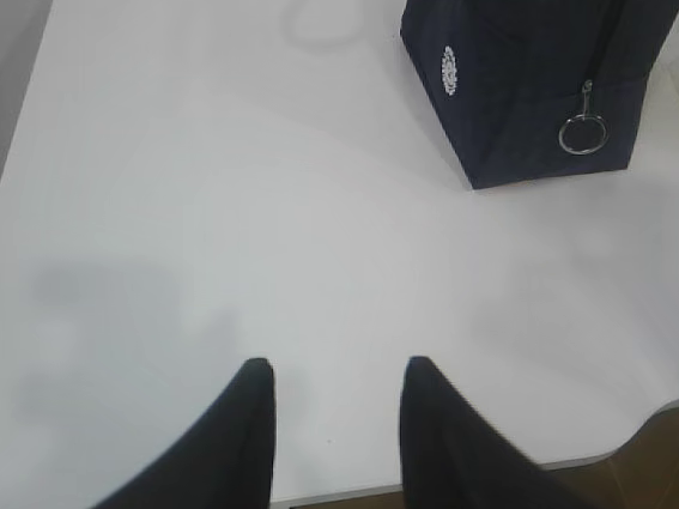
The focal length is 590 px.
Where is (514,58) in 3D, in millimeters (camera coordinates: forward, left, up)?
(356, -105, 118)

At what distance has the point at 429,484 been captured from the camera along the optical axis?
9.4 cm

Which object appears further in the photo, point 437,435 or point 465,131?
point 465,131

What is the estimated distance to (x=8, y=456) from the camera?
0.33 metres

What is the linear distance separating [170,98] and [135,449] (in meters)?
0.30

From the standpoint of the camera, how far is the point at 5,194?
0.45 metres

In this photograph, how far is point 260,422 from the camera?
0.10 meters

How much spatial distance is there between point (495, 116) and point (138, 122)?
0.29 m

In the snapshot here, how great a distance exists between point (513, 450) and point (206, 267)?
13.29 inches

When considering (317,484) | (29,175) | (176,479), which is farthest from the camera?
(29,175)

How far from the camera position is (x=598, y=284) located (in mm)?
390

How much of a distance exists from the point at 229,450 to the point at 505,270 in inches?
13.37

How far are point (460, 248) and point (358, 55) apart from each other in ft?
0.74

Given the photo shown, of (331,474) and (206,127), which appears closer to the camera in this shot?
(331,474)

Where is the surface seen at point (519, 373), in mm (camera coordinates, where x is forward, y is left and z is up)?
(356, -107, -70)

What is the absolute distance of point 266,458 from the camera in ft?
0.35

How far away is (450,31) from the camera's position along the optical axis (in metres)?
0.41

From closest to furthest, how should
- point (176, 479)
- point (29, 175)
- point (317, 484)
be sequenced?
point (176, 479)
point (317, 484)
point (29, 175)

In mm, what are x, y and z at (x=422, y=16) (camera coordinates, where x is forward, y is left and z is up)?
(482, -67, 195)

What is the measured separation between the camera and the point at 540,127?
0.39 meters

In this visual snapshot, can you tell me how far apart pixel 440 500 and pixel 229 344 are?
29.4 centimetres

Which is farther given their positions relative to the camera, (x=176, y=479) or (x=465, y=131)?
(x=465, y=131)

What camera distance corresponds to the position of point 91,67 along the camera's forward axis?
20.83 inches
